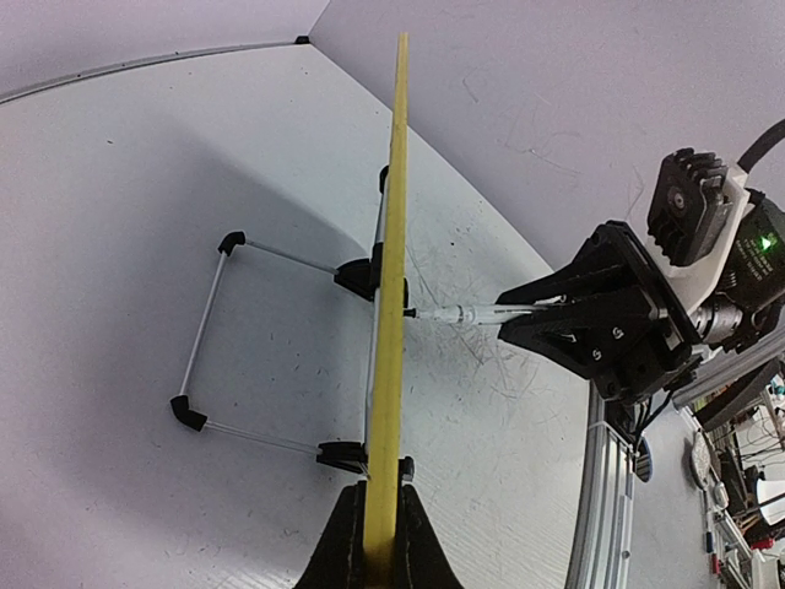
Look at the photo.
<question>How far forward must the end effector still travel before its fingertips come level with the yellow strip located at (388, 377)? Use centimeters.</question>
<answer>0.9 centimeters</answer>
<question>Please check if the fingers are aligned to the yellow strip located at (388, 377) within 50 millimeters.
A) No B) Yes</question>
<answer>B</answer>
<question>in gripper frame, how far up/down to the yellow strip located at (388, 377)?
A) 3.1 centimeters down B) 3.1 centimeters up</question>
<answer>B</answer>
